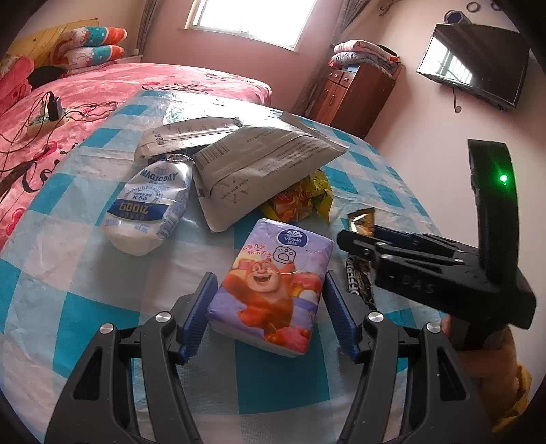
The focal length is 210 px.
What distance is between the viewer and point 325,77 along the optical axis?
179.9 cm

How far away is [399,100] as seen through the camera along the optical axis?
1036 mm

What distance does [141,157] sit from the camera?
162mm

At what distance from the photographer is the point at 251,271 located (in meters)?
0.110

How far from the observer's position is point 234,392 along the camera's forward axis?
0.276 feet

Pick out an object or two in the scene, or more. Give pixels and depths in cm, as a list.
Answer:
- flat grey packet (187, 133): 19.8 cm
- purple tissue pack (273, 287): 10.4 cm
- wooden cabinet (351, 95): 121.8 cm
- sachet (361, 222): 19.8 cm
- grey mailer bag (259, 170): 16.9 cm
- white Magicday packet (149, 208): 12.1 cm

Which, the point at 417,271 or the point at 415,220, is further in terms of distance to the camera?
the point at 415,220

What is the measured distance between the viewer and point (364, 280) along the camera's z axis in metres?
0.154

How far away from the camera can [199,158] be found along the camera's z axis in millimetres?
178

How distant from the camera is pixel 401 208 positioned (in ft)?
1.003

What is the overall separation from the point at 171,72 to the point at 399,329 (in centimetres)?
146.1

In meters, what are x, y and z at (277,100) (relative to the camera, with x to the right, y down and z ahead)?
(0.095, -1.503, 2.253)

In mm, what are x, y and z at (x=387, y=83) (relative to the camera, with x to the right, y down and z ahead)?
(860, -1016, 1094)

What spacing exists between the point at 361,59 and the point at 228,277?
160.6cm

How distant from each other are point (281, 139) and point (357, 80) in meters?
1.451

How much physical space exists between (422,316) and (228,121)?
1.039 ft

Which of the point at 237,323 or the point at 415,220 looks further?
the point at 415,220
